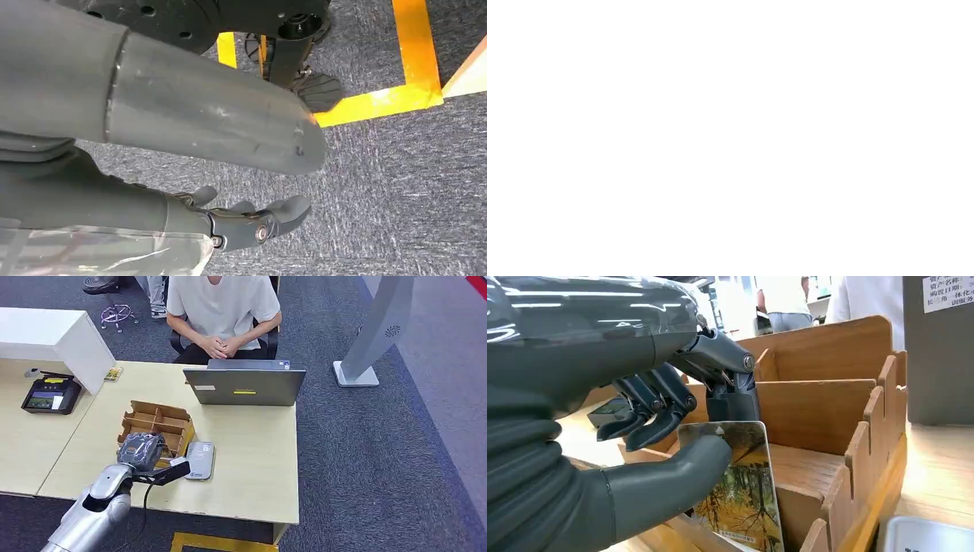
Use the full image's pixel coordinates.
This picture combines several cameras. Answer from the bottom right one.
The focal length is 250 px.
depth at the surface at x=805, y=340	8.5 inches
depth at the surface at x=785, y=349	9.1 inches
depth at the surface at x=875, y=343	7.3 inches
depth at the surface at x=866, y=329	7.3 inches
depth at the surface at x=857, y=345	7.6 inches
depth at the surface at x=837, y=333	7.8 inches
